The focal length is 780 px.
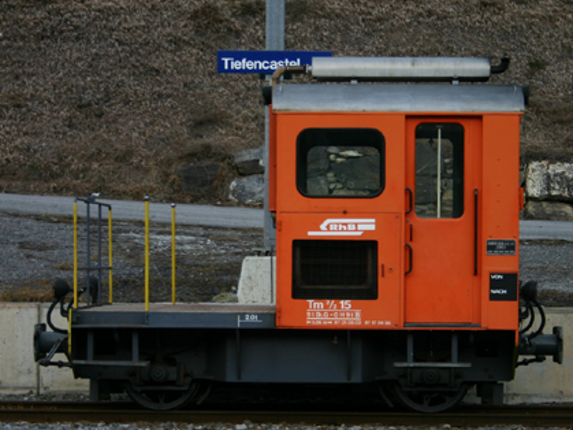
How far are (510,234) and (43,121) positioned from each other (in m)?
24.2

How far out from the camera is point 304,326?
7.45 meters

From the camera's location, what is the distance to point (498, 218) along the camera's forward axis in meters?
7.30

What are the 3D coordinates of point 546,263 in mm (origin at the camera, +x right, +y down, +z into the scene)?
(4850, 906, 14363)

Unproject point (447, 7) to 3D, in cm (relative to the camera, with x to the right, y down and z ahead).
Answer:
(704, -904, 3395)

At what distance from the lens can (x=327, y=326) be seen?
24.4 feet

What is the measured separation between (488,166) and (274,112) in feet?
6.95

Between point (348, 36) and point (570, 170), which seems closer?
point (570, 170)

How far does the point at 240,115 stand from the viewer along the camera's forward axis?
28.4m

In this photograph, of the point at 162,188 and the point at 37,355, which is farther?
the point at 162,188

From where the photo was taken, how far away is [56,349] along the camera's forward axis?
788 centimetres

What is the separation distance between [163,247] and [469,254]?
906cm

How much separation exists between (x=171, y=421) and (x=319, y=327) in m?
1.79

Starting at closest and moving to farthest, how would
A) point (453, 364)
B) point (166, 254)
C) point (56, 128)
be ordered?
point (453, 364)
point (166, 254)
point (56, 128)

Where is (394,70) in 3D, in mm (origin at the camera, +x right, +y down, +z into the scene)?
(1084, -1446, 7814)

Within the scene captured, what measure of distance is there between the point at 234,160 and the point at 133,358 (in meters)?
16.6

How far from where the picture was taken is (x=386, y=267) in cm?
737

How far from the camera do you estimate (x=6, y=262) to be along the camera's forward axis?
13.6 metres

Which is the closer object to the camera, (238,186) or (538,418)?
(538,418)

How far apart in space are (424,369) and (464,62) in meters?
3.08

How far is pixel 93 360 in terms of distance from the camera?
7.91 meters

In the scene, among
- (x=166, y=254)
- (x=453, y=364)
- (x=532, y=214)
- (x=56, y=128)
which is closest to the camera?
(x=453, y=364)

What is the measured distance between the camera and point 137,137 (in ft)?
90.3
